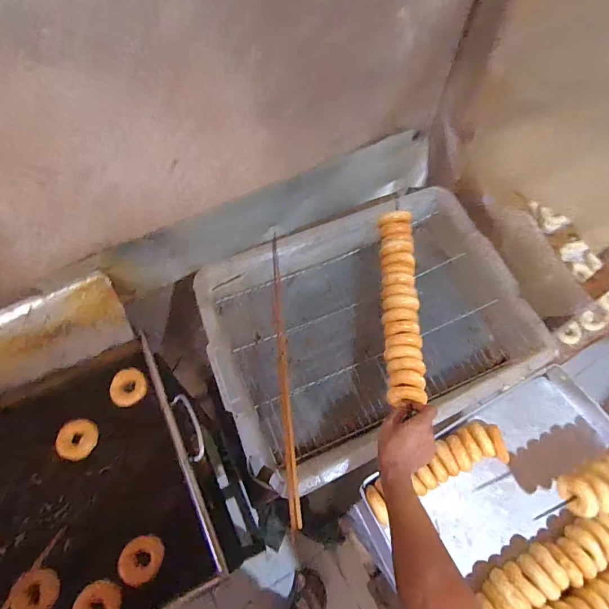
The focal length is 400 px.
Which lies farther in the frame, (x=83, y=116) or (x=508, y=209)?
(x=508, y=209)

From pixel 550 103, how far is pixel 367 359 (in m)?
0.637

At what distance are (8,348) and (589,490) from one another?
1.073 meters

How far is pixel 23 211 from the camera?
0.626 meters

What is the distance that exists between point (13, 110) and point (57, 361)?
465 millimetres

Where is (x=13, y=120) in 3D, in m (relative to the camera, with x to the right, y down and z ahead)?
(-0.387, -0.245, 0.529)

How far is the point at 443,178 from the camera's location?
1.044 metres

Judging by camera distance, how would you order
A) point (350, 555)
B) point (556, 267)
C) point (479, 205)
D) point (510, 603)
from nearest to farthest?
point (510, 603), point (556, 267), point (479, 205), point (350, 555)

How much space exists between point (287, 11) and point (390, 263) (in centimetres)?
49.6

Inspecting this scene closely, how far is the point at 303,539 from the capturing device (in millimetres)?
1357

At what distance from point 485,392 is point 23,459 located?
2.944 feet

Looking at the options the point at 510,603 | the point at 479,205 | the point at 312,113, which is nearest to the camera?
the point at 510,603

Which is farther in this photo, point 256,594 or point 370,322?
point 256,594

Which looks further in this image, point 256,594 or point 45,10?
point 256,594

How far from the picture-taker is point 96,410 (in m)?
0.809

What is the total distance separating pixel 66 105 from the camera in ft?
1.798

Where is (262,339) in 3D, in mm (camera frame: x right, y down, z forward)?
(-97, 79, 913)

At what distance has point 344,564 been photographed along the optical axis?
1.295m

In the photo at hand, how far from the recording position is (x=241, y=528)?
1.329m

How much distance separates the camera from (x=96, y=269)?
2.594 ft

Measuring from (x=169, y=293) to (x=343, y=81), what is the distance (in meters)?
0.600

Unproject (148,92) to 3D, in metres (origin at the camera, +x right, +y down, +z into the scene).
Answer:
(-0.230, -0.313, 0.587)

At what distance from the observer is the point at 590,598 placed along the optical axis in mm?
676
